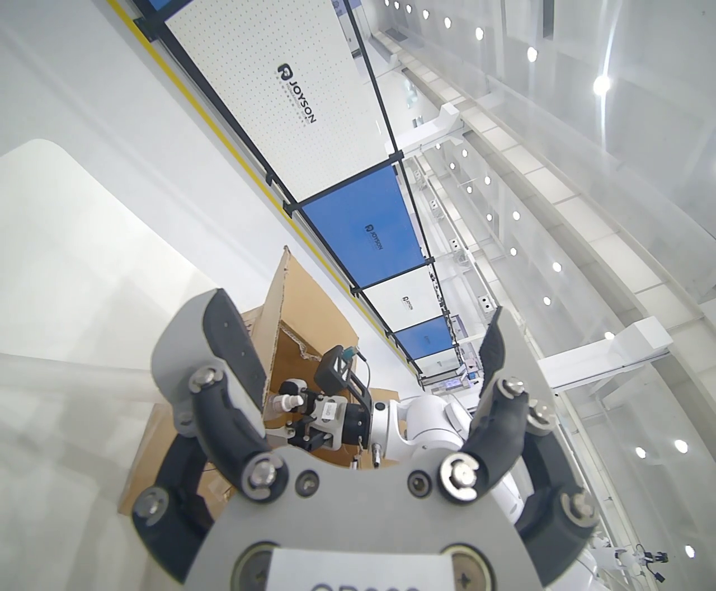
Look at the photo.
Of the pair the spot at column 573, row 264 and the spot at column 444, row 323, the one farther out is the spot at column 573, row 264.
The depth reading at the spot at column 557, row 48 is 4.21 metres.
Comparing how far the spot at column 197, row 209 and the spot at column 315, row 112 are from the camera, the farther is the spot at column 315, row 112.
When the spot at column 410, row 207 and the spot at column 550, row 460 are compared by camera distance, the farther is the spot at column 410, row 207.
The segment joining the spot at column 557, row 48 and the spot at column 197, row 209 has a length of 6.42 metres.
